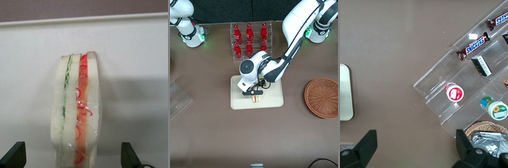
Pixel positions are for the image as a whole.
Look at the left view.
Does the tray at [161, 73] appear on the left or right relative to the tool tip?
Right
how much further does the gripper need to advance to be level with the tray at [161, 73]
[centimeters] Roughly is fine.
6 cm
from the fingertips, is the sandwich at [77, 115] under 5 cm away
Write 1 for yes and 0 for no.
1
